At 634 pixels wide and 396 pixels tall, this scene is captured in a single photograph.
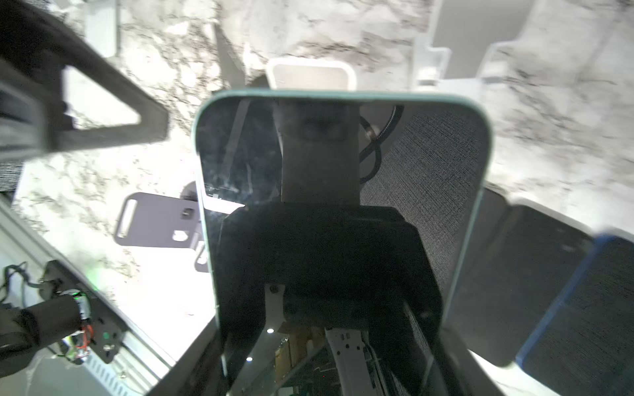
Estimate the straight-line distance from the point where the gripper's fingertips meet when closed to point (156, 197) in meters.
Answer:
0.216

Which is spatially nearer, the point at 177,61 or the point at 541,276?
the point at 541,276

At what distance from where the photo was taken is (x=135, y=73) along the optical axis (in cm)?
35.3

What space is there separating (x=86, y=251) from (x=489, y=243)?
595mm

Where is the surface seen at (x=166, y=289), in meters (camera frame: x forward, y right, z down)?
(0.341, -0.218, 0.143)

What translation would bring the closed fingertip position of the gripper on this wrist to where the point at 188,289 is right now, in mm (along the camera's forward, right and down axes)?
(236, -178, 89)

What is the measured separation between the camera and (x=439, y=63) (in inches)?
7.47

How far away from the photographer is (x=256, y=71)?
0.974 feet

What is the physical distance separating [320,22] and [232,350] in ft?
1.042

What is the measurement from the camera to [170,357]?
340mm

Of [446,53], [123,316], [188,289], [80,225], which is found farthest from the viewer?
[80,225]

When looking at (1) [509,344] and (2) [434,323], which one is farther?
(1) [509,344]

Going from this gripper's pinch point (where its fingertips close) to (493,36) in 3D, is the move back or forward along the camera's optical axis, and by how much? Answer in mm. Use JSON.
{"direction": "forward", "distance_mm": 71}

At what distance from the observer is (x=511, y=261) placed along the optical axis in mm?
218

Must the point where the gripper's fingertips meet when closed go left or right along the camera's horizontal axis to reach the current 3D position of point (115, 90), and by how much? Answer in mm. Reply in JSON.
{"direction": "left", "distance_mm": 90}

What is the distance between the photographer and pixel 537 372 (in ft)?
0.706

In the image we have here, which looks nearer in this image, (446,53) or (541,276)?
(446,53)

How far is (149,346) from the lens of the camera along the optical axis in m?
0.350

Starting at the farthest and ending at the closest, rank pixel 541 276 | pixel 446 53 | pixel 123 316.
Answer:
pixel 123 316 → pixel 541 276 → pixel 446 53

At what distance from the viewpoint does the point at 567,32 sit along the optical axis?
211mm

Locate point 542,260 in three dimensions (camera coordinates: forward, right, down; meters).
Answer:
(0.212, 0.225, 0.063)

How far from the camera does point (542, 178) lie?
0.218 metres

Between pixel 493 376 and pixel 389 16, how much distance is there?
0.383m

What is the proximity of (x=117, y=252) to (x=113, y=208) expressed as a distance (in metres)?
0.069

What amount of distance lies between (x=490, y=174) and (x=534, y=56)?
0.115 m

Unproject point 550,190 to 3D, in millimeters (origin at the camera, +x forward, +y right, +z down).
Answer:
(217, 237, 1)

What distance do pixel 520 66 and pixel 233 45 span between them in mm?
335
